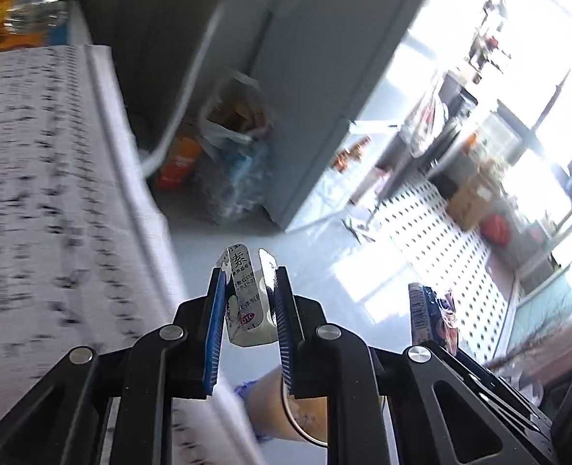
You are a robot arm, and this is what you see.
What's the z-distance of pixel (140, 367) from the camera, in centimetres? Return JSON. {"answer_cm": 6.0}
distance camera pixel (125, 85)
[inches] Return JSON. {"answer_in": 25.8}
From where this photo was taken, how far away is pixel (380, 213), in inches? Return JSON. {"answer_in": 69.5}
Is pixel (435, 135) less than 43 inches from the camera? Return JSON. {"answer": false}
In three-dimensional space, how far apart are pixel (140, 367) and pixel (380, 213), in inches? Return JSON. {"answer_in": 71.6}
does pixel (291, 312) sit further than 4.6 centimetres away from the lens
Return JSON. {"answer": true}
